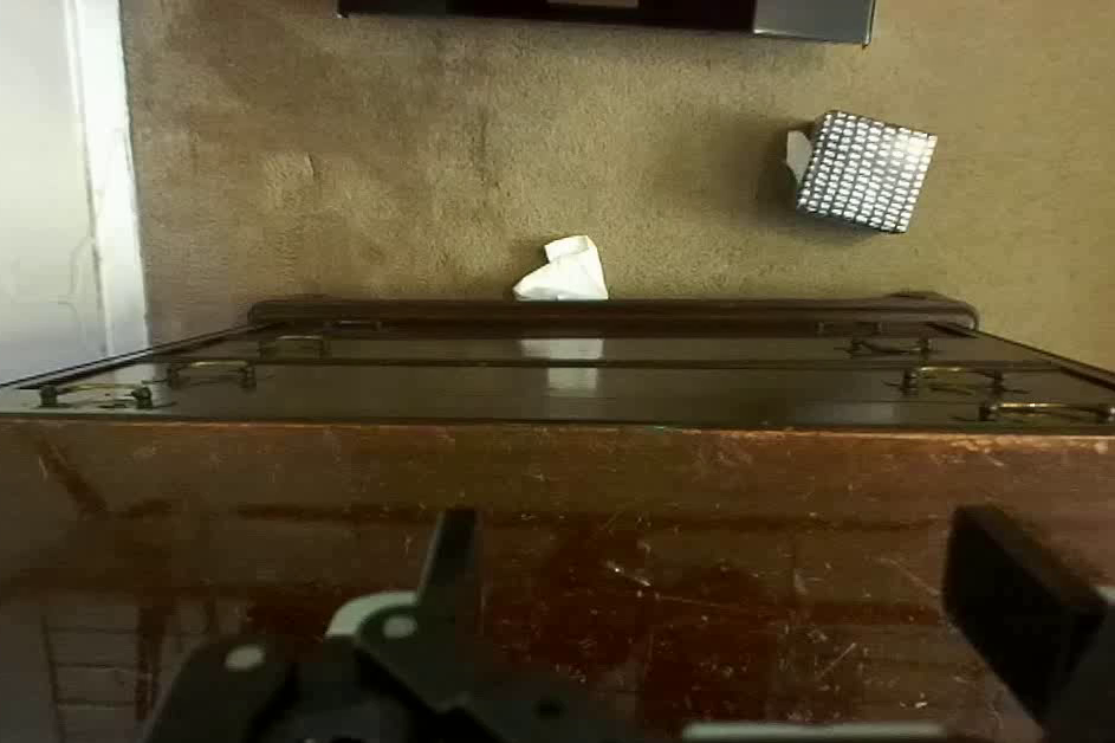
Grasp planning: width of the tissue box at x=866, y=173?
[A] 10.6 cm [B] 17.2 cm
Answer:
[B]
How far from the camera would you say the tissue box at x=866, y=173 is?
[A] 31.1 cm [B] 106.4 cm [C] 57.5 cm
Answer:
[B]
